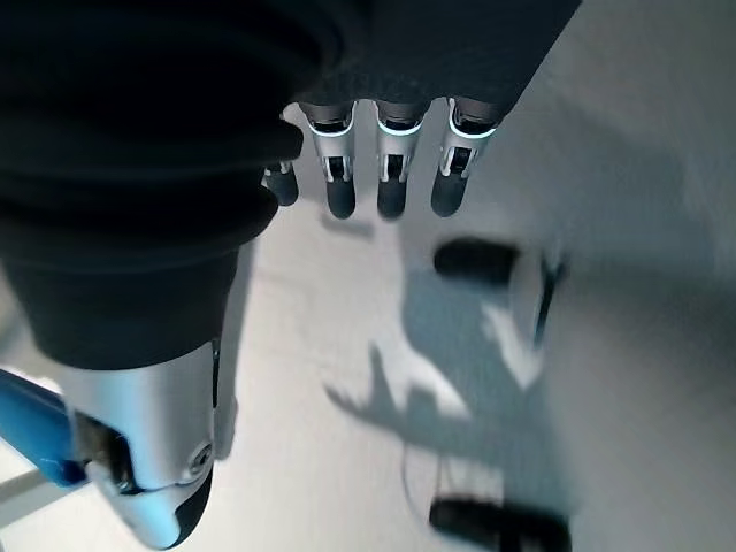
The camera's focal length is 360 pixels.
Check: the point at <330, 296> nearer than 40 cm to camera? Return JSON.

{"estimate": false}

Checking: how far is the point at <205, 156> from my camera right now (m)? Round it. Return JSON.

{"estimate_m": 0.06}

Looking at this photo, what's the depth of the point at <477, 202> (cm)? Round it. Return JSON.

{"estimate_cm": 56}

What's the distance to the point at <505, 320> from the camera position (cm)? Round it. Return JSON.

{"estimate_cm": 55}

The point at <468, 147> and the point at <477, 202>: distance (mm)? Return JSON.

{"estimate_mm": 443}

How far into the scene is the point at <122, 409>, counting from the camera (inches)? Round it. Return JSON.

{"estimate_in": 4}

